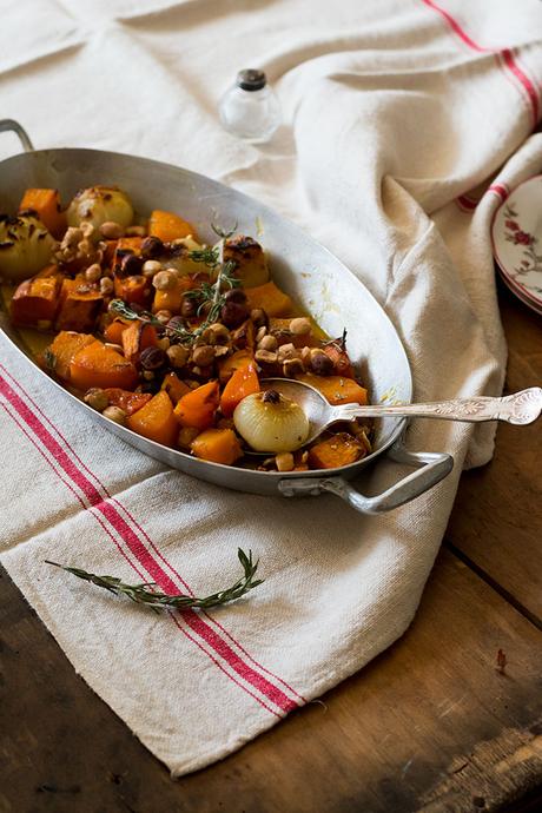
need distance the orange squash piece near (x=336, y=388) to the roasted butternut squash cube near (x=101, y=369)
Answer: 13.6cm
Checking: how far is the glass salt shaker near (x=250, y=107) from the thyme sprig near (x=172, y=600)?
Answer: 44.0cm
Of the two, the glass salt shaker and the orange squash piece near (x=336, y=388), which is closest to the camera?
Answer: the orange squash piece
